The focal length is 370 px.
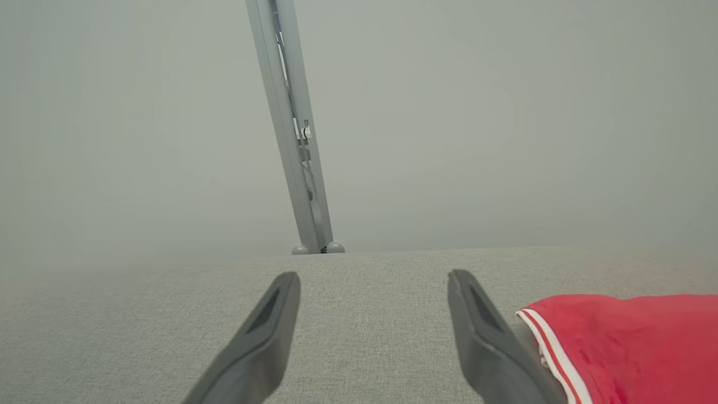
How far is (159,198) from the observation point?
839 millimetres

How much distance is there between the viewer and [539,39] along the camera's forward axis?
0.618 meters

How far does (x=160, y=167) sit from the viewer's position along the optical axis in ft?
2.653

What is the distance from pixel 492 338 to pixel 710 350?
22.2cm

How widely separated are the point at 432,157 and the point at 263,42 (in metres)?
0.363

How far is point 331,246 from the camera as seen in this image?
0.829 metres

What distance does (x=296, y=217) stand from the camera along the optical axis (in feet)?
2.656

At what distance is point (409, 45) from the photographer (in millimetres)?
653

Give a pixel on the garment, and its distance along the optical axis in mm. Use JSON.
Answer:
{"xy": [699, 369], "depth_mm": 188}

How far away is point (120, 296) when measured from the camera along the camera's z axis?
448 mm

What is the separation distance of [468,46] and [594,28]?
194mm

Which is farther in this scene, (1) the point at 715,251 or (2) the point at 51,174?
(2) the point at 51,174

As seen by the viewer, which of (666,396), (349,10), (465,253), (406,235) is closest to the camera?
(666,396)

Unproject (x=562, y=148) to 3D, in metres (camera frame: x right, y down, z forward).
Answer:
(0.369, -0.097, 0.672)

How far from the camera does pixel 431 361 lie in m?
0.283

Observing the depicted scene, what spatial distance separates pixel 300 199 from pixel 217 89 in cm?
25.5

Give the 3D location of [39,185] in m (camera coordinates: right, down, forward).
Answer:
(-0.747, -0.038, 0.871)

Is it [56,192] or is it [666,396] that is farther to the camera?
[56,192]
